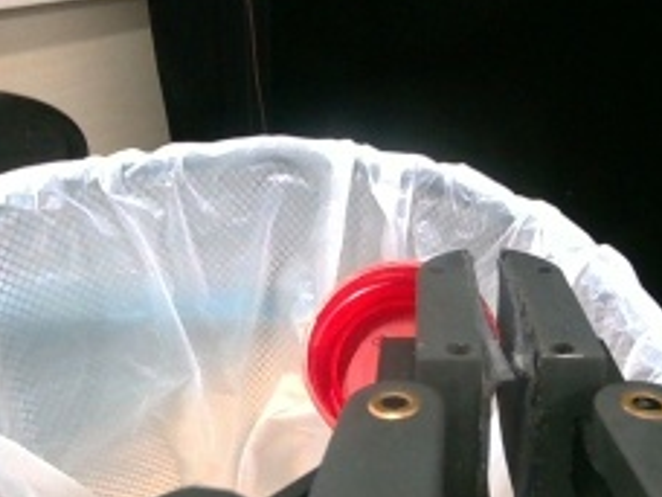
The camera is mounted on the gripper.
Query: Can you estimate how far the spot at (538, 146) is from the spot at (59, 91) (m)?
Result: 1.105 m
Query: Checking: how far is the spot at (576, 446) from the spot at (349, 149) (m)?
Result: 0.196 m
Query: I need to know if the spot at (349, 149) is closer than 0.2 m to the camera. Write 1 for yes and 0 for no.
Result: 0
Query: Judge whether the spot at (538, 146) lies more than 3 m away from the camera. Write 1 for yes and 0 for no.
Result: 0
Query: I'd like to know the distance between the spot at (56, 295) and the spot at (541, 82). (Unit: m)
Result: 1.052 m
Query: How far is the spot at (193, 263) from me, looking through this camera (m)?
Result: 0.273 m
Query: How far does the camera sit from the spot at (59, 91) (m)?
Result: 1.571 m
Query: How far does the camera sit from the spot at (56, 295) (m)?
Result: 0.250 m
